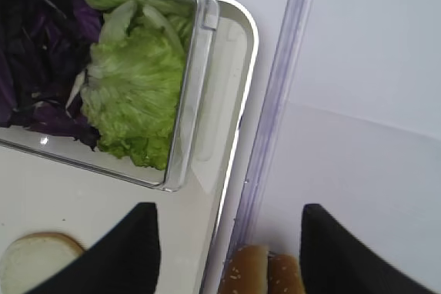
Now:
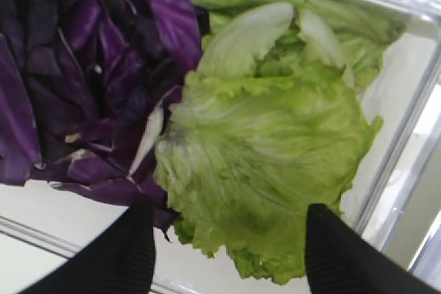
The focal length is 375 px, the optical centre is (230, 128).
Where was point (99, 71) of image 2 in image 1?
[45, 48]
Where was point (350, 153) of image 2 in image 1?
[180, 77]
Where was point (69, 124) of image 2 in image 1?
[33, 85]
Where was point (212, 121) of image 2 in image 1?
[109, 71]
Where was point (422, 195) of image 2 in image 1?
[241, 110]
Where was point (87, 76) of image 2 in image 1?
[39, 52]
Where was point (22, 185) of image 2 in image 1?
[7, 127]
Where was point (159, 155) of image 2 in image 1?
[83, 95]
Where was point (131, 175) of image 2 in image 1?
[67, 109]
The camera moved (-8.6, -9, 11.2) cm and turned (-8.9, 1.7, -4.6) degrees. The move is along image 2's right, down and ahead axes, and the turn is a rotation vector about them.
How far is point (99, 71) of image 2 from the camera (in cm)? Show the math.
Match in image 1: (45, 48)
Lens distortion: small
Corrected for the turn = (45, 48) rotated by (8.9, -1.7, 4.6) degrees = (31, -34)
Parallax in y = -34 − 71 = -105 px
Pixels from centre = -34 − 128 = -162 px
Depth = (focal length × move down − pixels from centre × move ahead) ÷ parallax = (375 × (-9) − (-162) × 11.2) ÷ (-105) = (-3375 − (-1814.4)) ÷ (-105) = -1560.6 ÷ (-105) = 14.9 cm
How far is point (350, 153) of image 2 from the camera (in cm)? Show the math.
Match in image 1: (180, 77)
Lens distortion: small
Corrected for the turn = (180, 77) rotated by (8.9, -1.7, 4.6) degrees = (173, 11)
Parallax in x = 173 − 350 = -177 px
Pixels from centre = 173 − 230 = -57 px
Depth = (focal length × move right − pixels from centre × move ahead) ÷ parallax = (375 × (-8.6) − (-57) × 11.2) ÷ (-177) = (-3225 − (-638.4)) ÷ (-177) = -2586.6 ÷ (-177) = 14.6 cm
